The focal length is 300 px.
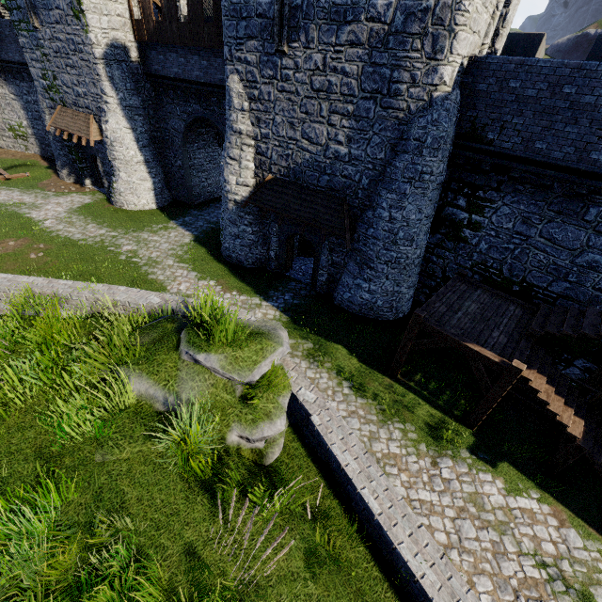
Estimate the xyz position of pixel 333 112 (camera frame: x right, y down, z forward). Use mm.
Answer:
(1282, -7450, 11891)

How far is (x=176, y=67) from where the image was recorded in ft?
60.1

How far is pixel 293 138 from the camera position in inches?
525

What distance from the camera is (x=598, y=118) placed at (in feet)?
28.6

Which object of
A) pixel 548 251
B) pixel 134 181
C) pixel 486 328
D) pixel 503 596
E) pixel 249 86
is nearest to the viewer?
pixel 503 596

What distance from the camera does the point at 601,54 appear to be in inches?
428

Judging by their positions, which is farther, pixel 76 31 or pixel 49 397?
pixel 76 31

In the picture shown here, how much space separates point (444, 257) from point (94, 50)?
22.9 m

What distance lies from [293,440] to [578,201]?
11931mm

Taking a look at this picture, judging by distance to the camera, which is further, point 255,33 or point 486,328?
point 255,33

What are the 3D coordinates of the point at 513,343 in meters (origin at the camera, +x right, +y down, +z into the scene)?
(6.60, 1.33, 9.36)

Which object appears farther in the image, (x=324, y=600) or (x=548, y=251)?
(x=548, y=251)

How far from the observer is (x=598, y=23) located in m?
59.7

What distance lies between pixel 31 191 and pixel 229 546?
30986 mm

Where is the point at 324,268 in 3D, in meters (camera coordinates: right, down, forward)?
(1.20, -1.69, 15.65)

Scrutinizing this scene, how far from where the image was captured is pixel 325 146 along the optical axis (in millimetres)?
12711

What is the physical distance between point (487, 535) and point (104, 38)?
2867cm

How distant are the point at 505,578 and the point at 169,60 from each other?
2728 cm

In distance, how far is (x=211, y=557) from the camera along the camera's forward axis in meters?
3.64

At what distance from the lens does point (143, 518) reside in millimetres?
3855

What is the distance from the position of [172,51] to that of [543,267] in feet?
74.2

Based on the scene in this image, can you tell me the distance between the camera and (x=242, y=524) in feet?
12.9

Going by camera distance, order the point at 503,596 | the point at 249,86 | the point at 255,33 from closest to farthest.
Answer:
the point at 503,596, the point at 255,33, the point at 249,86
